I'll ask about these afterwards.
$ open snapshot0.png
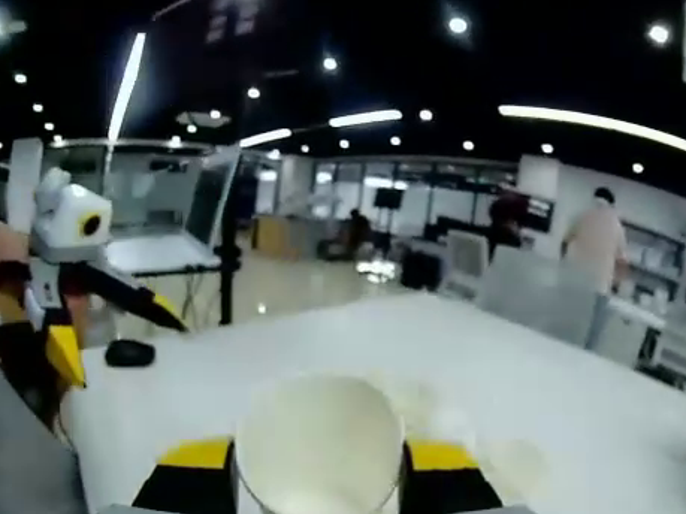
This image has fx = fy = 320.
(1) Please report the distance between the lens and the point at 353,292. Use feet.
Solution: About 13 feet
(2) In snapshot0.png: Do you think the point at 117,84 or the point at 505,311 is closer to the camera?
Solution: The point at 505,311
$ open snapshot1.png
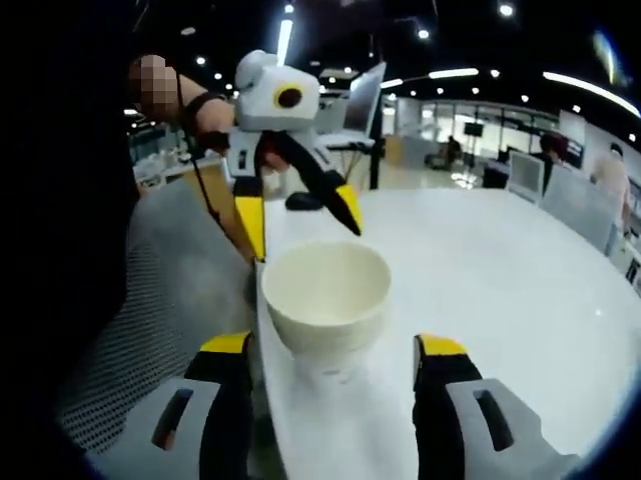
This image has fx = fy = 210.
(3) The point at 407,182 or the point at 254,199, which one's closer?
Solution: The point at 254,199
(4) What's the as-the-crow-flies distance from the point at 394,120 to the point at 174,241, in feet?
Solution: About 21 feet
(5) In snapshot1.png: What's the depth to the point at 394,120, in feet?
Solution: About 17 feet
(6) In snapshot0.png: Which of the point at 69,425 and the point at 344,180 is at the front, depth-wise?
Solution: The point at 69,425
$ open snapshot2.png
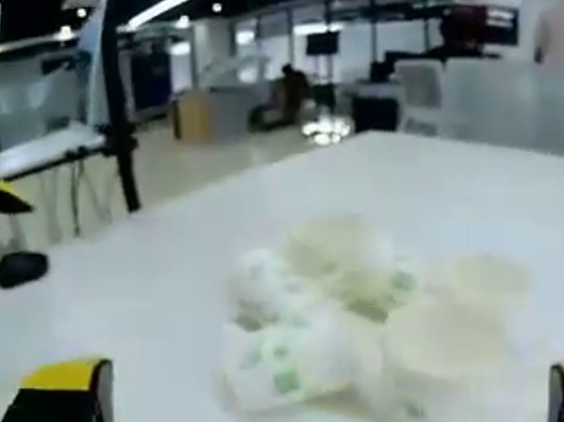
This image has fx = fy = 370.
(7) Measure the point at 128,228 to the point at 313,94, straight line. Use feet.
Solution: About 17 feet
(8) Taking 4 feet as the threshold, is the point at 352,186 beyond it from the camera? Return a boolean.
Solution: False
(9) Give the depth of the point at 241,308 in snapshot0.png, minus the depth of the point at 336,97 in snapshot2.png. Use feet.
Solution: -7 feet
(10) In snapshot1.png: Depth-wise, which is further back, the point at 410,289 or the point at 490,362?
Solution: The point at 410,289
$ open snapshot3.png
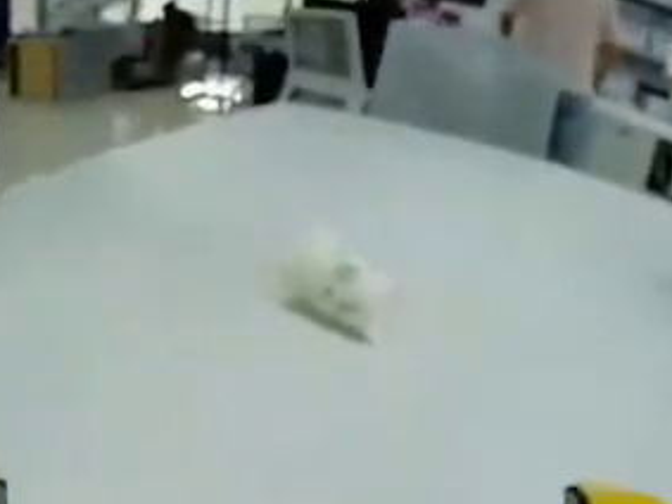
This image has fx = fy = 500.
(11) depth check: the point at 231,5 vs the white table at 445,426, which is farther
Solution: The point at 231,5
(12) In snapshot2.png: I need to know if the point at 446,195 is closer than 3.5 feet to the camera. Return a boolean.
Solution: True
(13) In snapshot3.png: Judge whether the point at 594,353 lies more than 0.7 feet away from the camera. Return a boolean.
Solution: True
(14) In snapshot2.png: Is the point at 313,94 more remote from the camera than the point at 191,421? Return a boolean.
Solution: True
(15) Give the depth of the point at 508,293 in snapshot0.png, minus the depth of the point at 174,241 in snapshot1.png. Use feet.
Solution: 3 feet
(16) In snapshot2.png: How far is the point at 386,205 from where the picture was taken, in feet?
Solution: About 2 feet
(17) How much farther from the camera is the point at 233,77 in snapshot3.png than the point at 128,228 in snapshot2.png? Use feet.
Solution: 15 feet
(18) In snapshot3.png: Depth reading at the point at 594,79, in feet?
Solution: About 7 feet
